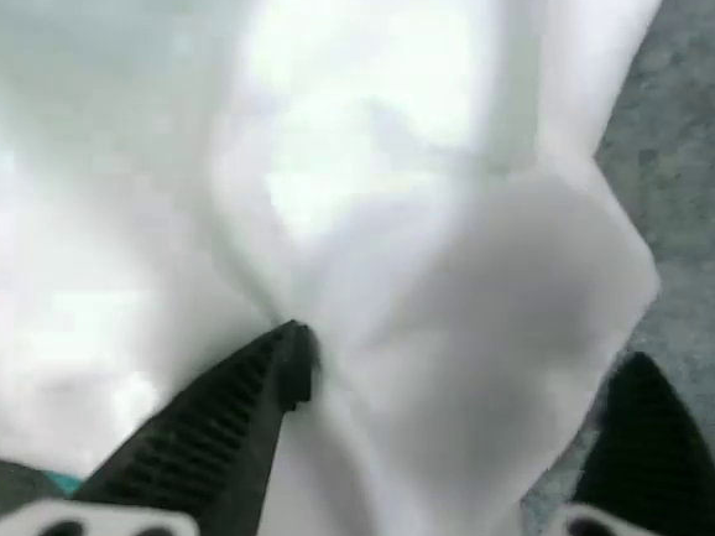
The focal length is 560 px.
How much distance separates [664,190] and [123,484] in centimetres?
14.3

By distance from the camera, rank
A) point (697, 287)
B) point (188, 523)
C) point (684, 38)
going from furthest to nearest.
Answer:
point (697, 287) → point (684, 38) → point (188, 523)

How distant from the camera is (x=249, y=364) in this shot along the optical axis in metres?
0.116

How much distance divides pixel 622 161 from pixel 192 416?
121 mm

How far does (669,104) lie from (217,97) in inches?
4.29

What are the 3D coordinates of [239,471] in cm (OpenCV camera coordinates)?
(-1.9, 3.3, 9.1)

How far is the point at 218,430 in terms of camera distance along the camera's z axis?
0.314 feet

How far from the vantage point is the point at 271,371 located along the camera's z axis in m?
0.115

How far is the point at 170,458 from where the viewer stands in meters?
0.089

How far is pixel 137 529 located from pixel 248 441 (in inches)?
1.02

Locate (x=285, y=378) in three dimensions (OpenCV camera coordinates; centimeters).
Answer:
(-1.6, 2.4, 12.1)

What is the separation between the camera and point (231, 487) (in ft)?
0.287

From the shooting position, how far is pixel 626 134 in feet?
0.469

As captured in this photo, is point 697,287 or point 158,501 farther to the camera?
point 697,287

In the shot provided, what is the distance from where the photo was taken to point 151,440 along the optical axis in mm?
93

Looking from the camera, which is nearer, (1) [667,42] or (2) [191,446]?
(2) [191,446]

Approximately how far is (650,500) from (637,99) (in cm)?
9.6

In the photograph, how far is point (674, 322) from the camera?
170 millimetres

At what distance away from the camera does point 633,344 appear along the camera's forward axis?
0.572 feet

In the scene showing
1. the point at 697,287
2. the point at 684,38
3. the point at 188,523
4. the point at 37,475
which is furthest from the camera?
the point at 37,475

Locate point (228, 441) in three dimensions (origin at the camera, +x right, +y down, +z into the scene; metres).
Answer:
(-0.022, 0.029, 0.094)

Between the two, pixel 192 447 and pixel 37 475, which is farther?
pixel 37 475
